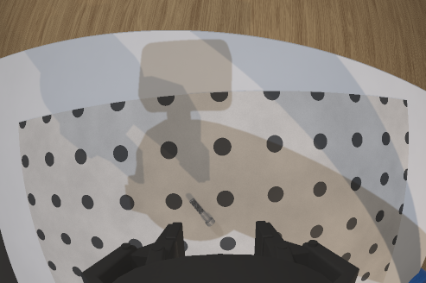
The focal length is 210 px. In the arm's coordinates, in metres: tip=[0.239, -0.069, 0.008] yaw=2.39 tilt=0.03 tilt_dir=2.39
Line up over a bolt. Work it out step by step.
Bolt: pixel (202, 213)
Going straight down, the gripper lands at: (217, 210)
Error right in the picture ≈ -0.011 m
Error up in the picture ≈ 0.000 m
Picture right, in the arm's axes = (cos(yaw), sin(yaw)) = (cos(2.39), sin(2.39)) = (-0.731, 0.683)
Picture up, in the arm's axes = (-sin(yaw), cos(yaw)) = (-0.683, -0.731)
Move = error right × picture right + error up × picture up = -0.011 × (-0.731, 0.683) + 0.000 × (-0.683, -0.731) = (0.008, -0.008) m
New position = tip + move = (0.239, -0.069) + (0.008, -0.008) = (0.247, -0.077) m
Distance to move = √(0.008² + (-0.008)²) = 0.011 m
Lined up already (within 0.02 m)? 0.011 < 0.02, so yes
